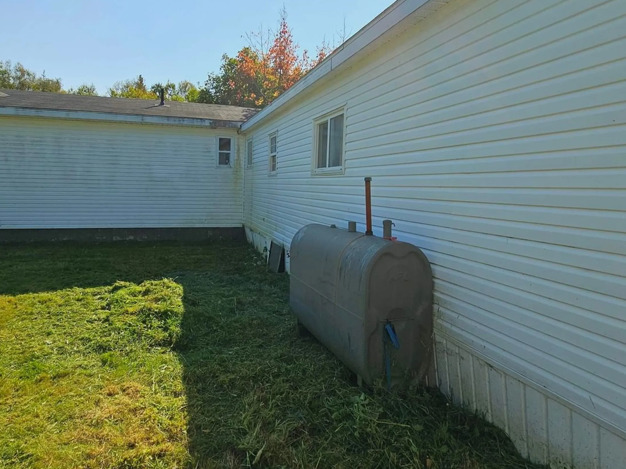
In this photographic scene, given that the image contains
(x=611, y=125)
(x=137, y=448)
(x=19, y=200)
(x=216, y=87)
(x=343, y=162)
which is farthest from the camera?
(x=216, y=87)

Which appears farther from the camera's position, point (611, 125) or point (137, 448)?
point (137, 448)

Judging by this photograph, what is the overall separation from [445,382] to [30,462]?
3151 millimetres

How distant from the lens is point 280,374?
3.63m

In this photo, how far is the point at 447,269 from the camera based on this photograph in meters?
3.31

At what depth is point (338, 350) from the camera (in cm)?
345

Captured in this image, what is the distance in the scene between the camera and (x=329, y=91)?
5.47 metres

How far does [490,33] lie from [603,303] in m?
1.96

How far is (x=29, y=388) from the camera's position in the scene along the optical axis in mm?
3072

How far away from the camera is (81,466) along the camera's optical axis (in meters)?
2.36

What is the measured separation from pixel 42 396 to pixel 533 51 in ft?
15.2

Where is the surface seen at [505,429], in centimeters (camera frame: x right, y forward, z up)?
(126, 290, -130)

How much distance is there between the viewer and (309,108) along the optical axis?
6254mm

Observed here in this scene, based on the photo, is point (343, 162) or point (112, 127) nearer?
point (343, 162)

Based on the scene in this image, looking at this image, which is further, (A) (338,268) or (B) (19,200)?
(B) (19,200)

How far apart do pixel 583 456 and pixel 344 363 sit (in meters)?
1.61

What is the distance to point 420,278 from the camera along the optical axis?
10.7ft

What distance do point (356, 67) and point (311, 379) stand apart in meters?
3.77

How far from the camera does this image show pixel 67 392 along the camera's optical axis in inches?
122

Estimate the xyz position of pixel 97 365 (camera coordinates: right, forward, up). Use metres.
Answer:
(-2.23, 3.57, -1.33)

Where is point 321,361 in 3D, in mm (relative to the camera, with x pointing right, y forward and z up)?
(31, 3885, -1250)

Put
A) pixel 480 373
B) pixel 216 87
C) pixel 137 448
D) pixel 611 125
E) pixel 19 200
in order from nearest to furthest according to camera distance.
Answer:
pixel 611 125
pixel 137 448
pixel 480 373
pixel 19 200
pixel 216 87

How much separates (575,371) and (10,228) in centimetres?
1150
